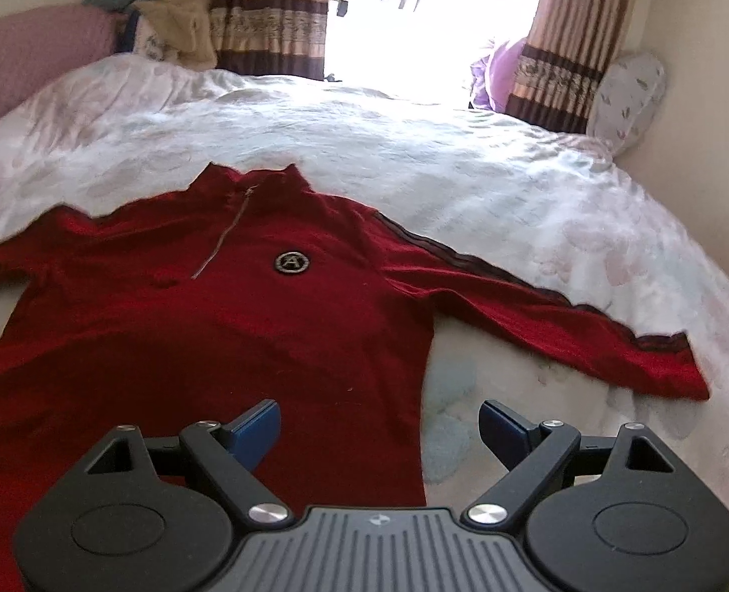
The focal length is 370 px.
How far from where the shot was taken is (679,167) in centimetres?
106.3

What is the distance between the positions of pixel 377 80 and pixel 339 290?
2.128 m

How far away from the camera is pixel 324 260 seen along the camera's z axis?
37.9 centimetres

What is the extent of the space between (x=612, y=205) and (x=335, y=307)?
730 millimetres

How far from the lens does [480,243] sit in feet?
1.463

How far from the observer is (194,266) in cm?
35.0

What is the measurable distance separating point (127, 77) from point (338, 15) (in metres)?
1.635

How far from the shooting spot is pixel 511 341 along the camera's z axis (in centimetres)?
30.9

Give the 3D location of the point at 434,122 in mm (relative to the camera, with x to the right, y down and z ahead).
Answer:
(189, -482, 930)

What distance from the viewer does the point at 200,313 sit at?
291mm

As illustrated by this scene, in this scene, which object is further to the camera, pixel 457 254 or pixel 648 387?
pixel 457 254

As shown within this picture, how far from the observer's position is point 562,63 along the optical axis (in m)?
1.319

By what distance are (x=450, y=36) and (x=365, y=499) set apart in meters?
2.535

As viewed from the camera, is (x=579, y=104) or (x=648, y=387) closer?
(x=648, y=387)

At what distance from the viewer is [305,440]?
224 millimetres

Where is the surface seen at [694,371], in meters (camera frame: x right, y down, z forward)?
(0.374, 0.079, 0.286)

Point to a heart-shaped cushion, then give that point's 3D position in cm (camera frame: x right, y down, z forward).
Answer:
(627,97), at (120.2, -95.5, 120.5)

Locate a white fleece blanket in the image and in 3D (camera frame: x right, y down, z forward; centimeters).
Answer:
(477, 172), at (21.2, -23.8, 65.2)

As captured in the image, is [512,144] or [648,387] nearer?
[648,387]
